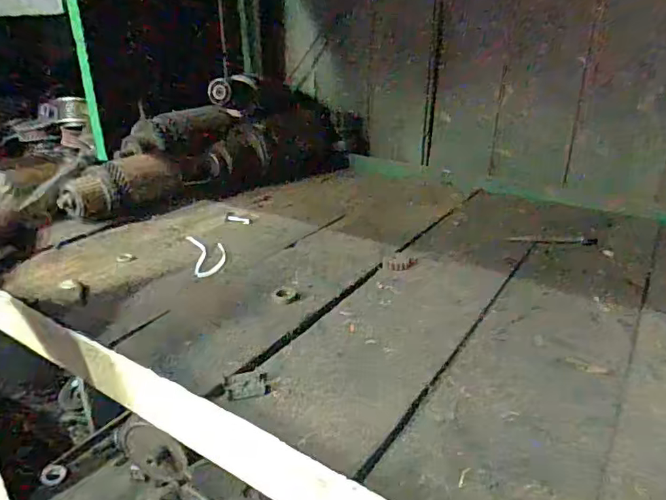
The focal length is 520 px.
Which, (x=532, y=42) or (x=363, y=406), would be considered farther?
(x=532, y=42)

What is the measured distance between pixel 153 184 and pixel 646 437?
1.573 feet

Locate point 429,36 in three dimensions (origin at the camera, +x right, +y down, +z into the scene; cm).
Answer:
(12.1, -26.8, 65.8)

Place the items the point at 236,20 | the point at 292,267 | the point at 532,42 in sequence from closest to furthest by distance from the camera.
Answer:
the point at 292,267 → the point at 532,42 → the point at 236,20

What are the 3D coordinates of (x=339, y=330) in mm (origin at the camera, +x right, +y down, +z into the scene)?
(4, 52, 340)

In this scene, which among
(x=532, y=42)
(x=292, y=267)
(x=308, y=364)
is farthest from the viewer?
(x=532, y=42)

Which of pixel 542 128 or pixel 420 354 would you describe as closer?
pixel 420 354

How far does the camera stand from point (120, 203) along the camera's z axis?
52.6 cm

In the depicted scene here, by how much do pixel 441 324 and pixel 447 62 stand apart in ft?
1.40

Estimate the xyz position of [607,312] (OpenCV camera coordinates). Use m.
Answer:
(0.187, 0.043, 0.358)

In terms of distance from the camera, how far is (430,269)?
0.41 m

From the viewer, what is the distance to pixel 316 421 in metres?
0.26

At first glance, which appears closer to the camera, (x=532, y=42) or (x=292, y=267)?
(x=292, y=267)

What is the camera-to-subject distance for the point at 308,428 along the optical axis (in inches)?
10.17

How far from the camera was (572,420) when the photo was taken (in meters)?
0.27

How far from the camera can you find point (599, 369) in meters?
0.30

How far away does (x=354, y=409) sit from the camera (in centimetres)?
27.2

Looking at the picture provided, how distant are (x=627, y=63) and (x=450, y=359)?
1.414ft

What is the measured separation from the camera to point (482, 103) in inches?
25.46

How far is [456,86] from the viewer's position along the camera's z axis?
2.157 feet

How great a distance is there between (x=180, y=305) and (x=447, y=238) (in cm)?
24.2

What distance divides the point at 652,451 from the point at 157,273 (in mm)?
347

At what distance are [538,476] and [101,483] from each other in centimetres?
56.3
